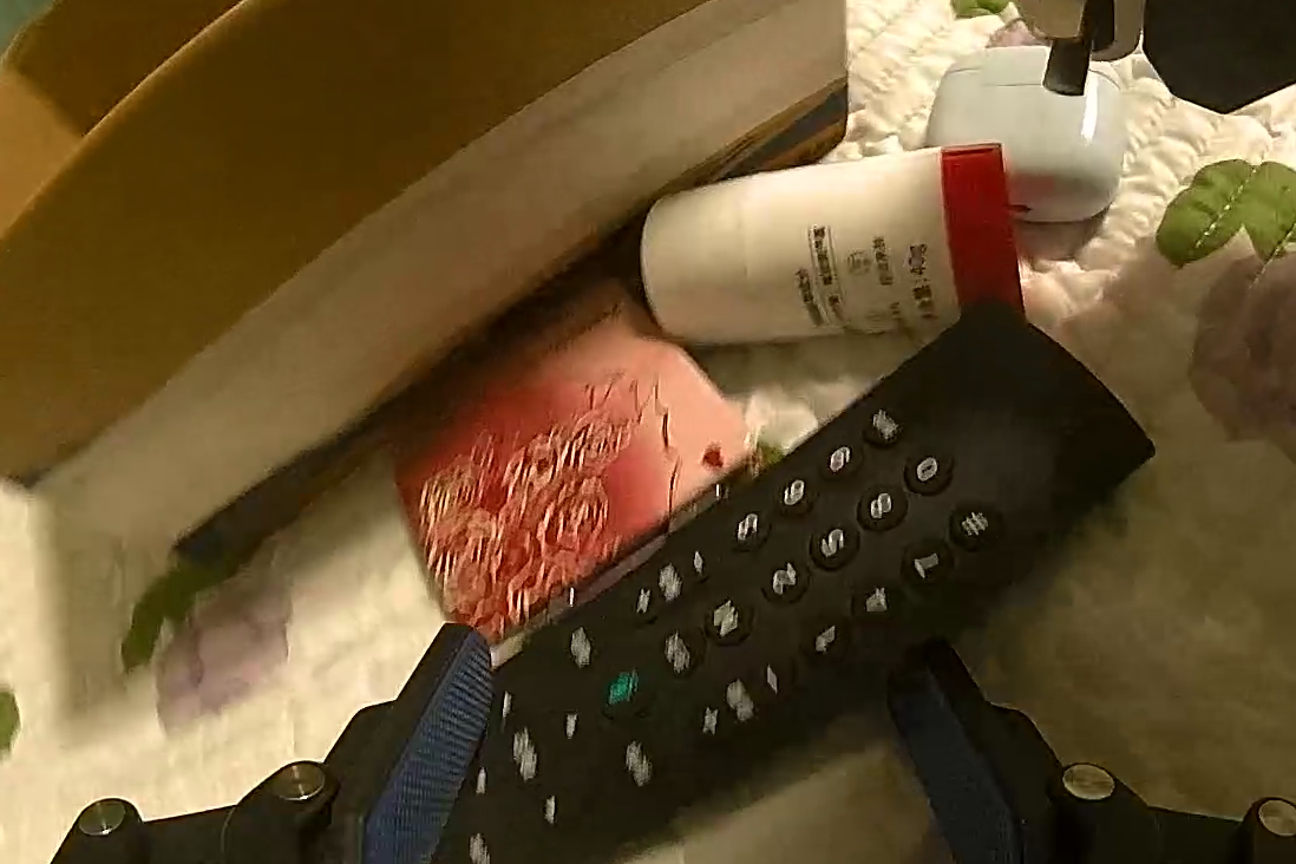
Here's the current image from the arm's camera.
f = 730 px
Which image half, left or right, should the arm drop a lid in so it is on the other side from the part of the pale blue case near (1033, 133)?
A. right B. left
B
After rotating the frame by 180°, which direction from the black remote control, right or left, would you look to find the red cap near (982, 227)?
A. left B. right
A
Between saying the red cap near (982, 227) is on the photo's right and saying it is on the photo's left, which is accurate, the second or the first?
A. the second B. the first
B
In pixel coordinates where y counts downward from the top row, which of the red cap near (982, 227) or the black remote control has the smaller y value?
A. the red cap B. the black remote control
A
If this photo were rotated a quarter turn clockwise, which part would the pale blue case near (1033, 133) end up in, bottom or top?
A. top B. bottom
B
If rows were numbered upward starting from the bottom edge, which of the black remote control or the red cap near (982, 227) would be in a higher-numbered row?
A. the red cap B. the black remote control
A
